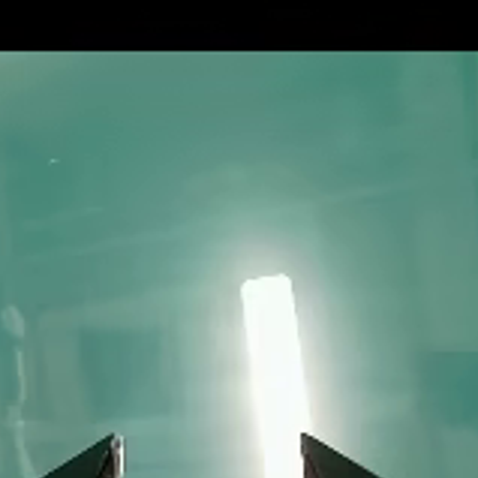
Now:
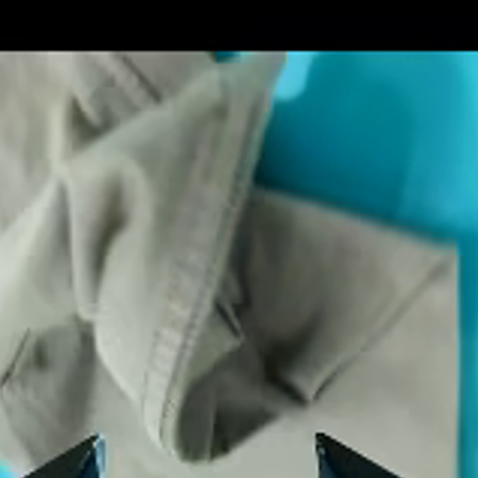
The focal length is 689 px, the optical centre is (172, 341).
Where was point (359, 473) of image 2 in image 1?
on the gripper
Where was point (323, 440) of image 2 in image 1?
on the gripper
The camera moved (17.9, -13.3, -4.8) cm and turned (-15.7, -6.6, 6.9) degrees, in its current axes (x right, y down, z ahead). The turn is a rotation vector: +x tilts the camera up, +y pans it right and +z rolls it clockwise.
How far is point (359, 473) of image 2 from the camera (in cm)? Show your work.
In image 1: it moves with the camera, so can't triangulate
Depth ≈ 16.4 cm
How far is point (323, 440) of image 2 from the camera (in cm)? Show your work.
In image 1: it moves with the camera, so can't triangulate
Depth ≈ 19.0 cm
